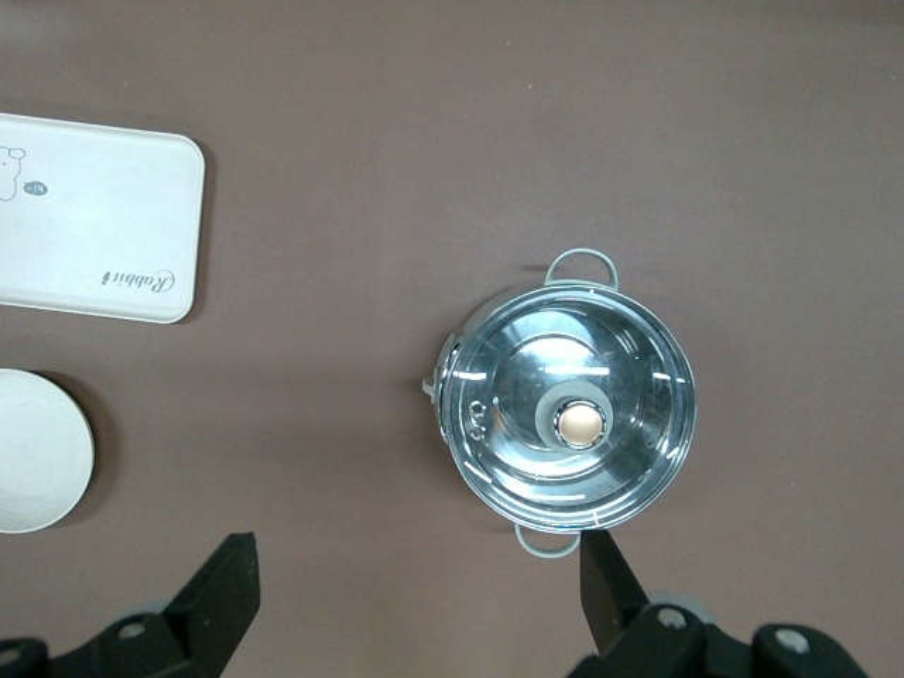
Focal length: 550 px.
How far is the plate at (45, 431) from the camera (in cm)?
66.2
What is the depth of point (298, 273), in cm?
64.8
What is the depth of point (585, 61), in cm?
62.7
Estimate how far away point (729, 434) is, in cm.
65.7
